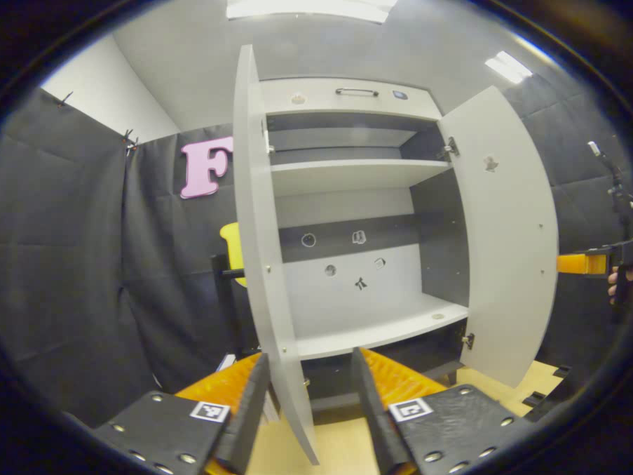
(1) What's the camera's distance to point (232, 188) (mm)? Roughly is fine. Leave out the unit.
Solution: 875
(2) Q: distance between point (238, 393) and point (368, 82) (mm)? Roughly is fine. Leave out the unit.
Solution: 657
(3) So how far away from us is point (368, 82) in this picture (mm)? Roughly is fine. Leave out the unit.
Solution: 426
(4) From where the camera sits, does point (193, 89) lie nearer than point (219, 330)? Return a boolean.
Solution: false
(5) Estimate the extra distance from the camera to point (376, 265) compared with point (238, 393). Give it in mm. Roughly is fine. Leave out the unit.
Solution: 634
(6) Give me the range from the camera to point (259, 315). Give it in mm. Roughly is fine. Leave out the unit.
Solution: 179
